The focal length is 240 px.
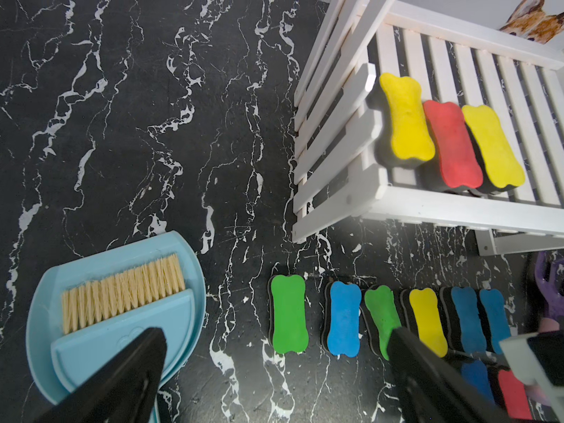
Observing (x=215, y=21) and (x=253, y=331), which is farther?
(x=215, y=21)

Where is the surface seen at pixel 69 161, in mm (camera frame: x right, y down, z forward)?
(-234, -51, 256)

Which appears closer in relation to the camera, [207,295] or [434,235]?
[207,295]

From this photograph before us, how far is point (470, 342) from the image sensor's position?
0.290 m

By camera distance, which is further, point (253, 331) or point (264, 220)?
point (264, 220)

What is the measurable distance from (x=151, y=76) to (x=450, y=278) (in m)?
0.475

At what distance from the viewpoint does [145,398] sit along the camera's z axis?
8.7 centimetres

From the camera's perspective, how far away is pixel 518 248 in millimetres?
313

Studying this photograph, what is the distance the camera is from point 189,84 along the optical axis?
12.34 inches

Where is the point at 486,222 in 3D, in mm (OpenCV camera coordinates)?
(154, 8, 181)

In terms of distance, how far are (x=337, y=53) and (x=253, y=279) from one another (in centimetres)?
23.2

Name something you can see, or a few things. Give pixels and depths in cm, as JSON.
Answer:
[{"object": "blue dustpan", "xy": [42, 311], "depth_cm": 21.1}]

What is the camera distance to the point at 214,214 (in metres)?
0.278

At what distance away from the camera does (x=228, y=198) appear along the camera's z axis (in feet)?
0.940

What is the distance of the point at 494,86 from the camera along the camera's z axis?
0.246 metres

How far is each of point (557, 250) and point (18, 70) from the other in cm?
78.4

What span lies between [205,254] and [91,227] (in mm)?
119

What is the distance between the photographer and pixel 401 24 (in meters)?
0.230
